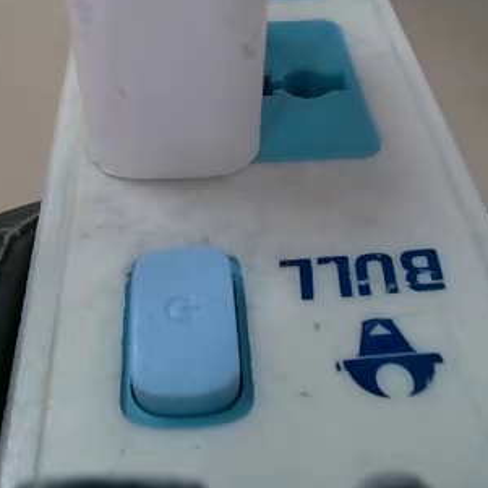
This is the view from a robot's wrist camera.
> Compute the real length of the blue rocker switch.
It measures roughly 1.8 cm.
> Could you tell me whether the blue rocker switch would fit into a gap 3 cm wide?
Yep
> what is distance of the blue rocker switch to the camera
That's 6.5 cm.
